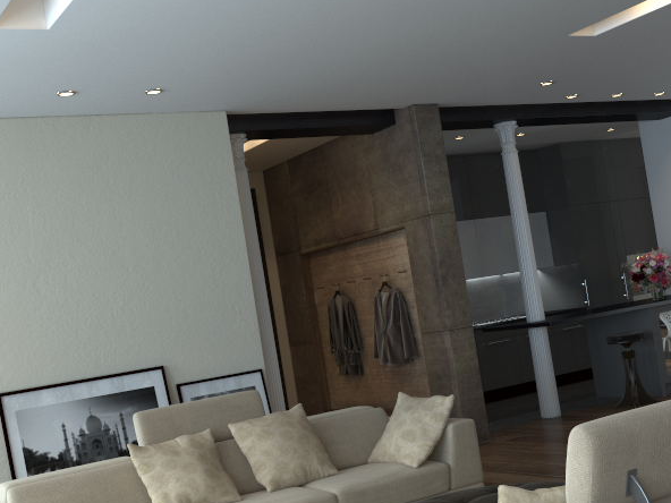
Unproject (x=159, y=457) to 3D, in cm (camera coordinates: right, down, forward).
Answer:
(-96, 112, 542)

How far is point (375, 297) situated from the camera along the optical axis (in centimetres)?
957

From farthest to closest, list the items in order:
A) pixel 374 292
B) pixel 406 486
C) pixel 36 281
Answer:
pixel 374 292, pixel 36 281, pixel 406 486

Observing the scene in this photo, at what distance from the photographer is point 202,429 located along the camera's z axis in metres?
5.76

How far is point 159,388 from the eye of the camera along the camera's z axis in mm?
7194

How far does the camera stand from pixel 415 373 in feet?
30.4

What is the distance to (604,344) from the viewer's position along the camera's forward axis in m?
10.5

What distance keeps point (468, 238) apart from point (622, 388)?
2.83m

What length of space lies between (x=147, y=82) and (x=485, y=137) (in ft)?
18.2

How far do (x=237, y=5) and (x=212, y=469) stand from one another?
2494mm

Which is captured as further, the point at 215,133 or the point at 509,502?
the point at 215,133

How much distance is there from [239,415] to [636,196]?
28.8 ft

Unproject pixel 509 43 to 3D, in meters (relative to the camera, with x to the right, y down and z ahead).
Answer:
(1.21, -1.45, 7.07)

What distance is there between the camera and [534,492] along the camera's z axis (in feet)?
9.06

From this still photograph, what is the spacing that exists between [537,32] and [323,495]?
3.49 meters

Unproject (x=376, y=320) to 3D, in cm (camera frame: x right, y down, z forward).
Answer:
(39, 65, 952)

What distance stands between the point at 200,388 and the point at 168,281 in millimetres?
818

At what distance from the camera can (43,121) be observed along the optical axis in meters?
7.07

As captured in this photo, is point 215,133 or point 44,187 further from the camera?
point 215,133

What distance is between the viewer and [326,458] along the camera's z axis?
5837 millimetres

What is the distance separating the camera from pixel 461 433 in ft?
19.1

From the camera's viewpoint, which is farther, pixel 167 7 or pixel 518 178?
pixel 518 178

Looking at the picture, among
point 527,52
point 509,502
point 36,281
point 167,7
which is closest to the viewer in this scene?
point 509,502
